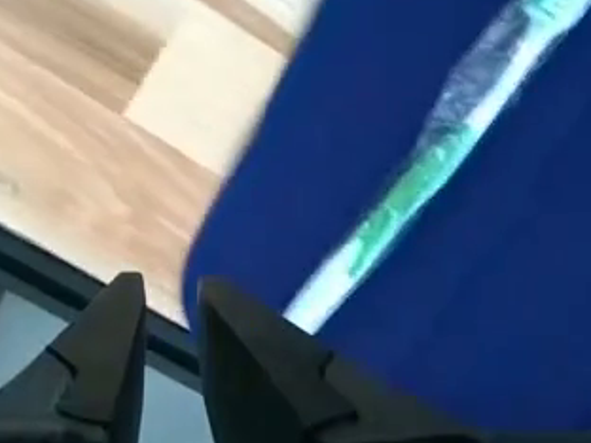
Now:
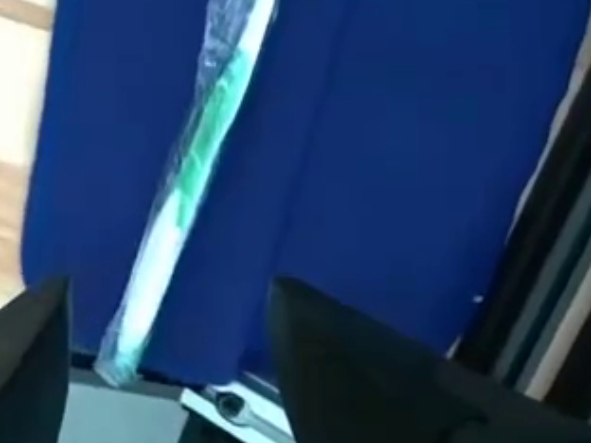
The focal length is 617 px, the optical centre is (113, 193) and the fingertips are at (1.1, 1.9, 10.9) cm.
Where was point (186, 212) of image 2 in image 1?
[363, 261]
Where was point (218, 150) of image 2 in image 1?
[415, 211]
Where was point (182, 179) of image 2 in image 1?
[369, 230]
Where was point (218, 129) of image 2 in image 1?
[422, 193]
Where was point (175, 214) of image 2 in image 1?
[350, 261]
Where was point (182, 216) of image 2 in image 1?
[358, 264]
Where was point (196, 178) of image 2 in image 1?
[384, 232]
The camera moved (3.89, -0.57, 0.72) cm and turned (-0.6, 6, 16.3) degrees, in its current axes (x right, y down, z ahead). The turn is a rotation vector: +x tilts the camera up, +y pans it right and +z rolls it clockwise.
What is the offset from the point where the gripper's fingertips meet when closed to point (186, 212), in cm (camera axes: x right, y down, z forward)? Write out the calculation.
In image 1: (363, 261)
Lens distortion: small
Corrected for the turn = (363, 261) rotated by (0.6, -6, -16.3) degrees = (299, 191)
Parallax in x = 299 - 186 = 113 px
Pixels from centre = 299 - 113 = 186 px
Depth = (focal length * move right - pixels from centre * move ahead) / parallax = (617 * 3.89 - 186 * 0.72) / 113 = (2400.13 - 133.92) / 113 = 2266.21 / 113 = 20.1 cm
Right of the camera = (x - centre x) * depth / focal length = (186 - 113) * 20.1 / 617 = 2.4 cm
Down from the camera = (y - centre y) * depth / focal length = (212 - 193) * 20.1 / 617 = 0.6 cm
From the fingertips = (right, down, depth) - fingertips = (2.4, 0.6, 20.1) - (1.1, 1.9, 10.9) = (1.3, -1.3, 9.2) cm
Between the fingers? no
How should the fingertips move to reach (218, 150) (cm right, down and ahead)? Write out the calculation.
In image 1: (415, 211)
Lens distortion: small
Corrected for the turn = (415, 211) rotated by (0.6, -6, -16.3) degrees = (332, 131)
Parallax in x = 332 - 218 = 114 px
Pixels from centre = 332 - 113 = 219 px
Depth = (focal length * move right - pixels from centre * move ahead) / parallax = (617 * 3.89 - 219 * 0.72) / 114 = (2400.13 - 157.68) / 114 = 2242.45 / 114 = 19.7 cm
Right of the camera = (x - centre x) * depth / focal length = (218 - 113) * 19.7 / 617 = 3.4 cm
Down from the camera = (y - centre y) * depth / focal length = (150 - 193) * 19.7 / 617 = -1.4 cm
From the fingertips = (right, down, depth) - fingertips = (3.4, -1.4, 19.7) - (1.1, 1.9, 10.9) = (2.3, -3.3, 8.8) cm
Between the fingers? no
